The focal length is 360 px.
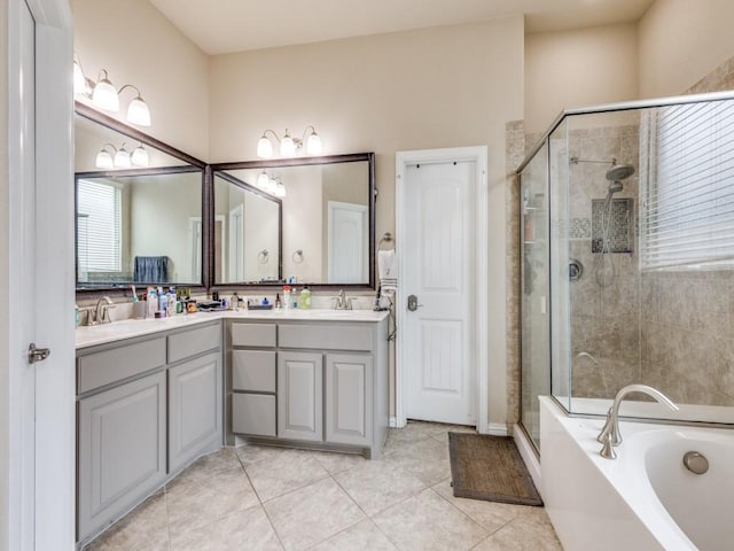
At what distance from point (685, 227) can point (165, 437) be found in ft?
9.96

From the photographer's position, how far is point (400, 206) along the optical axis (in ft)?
8.92

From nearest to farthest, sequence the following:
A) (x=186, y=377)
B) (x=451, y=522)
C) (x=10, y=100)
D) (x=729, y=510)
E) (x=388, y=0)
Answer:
1. (x=10, y=100)
2. (x=729, y=510)
3. (x=451, y=522)
4. (x=186, y=377)
5. (x=388, y=0)

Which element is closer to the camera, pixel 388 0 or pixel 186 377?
pixel 186 377

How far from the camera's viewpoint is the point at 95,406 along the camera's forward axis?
149 cm

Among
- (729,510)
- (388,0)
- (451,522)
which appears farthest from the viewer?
(388,0)

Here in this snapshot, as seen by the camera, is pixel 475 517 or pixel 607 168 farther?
pixel 607 168

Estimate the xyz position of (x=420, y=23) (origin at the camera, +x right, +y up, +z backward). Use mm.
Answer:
(392, 1851, -2672)

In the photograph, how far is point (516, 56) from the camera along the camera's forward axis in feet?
8.52

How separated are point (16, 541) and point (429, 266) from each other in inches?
96.0

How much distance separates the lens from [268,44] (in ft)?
9.54

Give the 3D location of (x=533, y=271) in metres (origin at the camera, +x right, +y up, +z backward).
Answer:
(1.07, 0.03, -2.33)

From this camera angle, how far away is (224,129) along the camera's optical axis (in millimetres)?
3035

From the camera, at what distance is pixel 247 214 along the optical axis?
115 inches

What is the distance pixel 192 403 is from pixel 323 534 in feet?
3.35

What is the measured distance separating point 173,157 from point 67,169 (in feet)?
4.91

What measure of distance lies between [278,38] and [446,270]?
2.23 meters

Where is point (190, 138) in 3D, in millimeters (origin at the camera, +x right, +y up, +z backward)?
(-1384, 1077, -2857)

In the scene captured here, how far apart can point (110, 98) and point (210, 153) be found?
3.42 feet

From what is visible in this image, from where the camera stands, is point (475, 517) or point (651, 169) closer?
point (475, 517)

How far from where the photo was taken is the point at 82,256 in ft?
6.41

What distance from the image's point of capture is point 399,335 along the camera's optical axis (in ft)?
8.84

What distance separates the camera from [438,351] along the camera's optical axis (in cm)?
279
